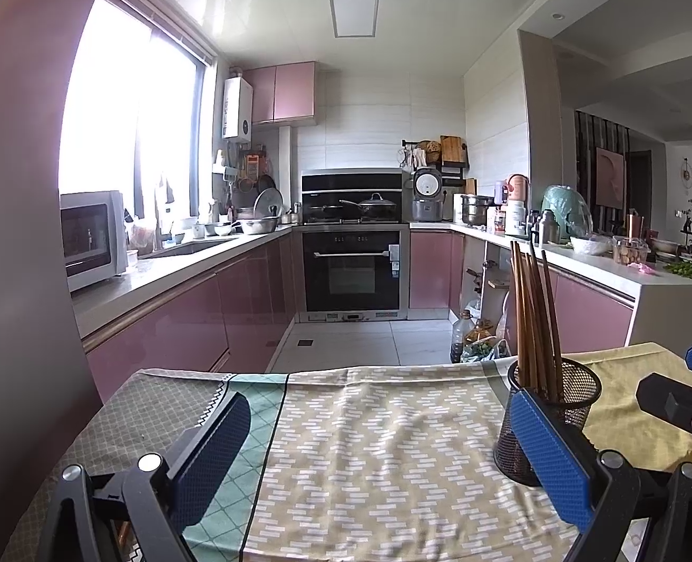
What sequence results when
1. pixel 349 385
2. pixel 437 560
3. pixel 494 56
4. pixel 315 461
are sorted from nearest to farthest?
pixel 437 560
pixel 315 461
pixel 349 385
pixel 494 56

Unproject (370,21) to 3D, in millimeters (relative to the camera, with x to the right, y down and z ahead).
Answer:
(109, -1836, 1747)

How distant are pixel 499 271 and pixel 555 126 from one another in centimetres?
105.1

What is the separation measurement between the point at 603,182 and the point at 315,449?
4.078m

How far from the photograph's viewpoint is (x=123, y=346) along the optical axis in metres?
0.584

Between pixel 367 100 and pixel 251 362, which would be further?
pixel 367 100

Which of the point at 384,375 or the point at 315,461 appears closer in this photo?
the point at 315,461

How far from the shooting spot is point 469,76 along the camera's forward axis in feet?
8.075

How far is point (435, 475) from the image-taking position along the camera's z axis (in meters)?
0.252

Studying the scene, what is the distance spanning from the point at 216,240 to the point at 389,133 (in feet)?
6.300

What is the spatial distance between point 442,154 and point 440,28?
122.8 cm

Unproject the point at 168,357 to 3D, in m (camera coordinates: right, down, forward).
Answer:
(-0.489, 0.197, 0.776)

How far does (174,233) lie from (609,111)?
444.1 cm

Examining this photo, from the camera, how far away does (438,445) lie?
292 mm

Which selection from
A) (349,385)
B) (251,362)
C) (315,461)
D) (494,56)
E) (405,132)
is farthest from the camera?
(405,132)

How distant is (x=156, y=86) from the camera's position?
1.520 m

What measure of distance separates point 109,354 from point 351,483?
57.6 centimetres

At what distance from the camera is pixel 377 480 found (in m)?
0.252

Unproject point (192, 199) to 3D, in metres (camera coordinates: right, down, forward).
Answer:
(-1.173, -0.629, 2.223)

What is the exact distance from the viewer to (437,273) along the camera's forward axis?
2.533m

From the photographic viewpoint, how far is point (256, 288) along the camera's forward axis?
1.701 meters

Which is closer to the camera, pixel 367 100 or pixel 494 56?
pixel 494 56

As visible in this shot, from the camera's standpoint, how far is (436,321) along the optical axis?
2579 millimetres
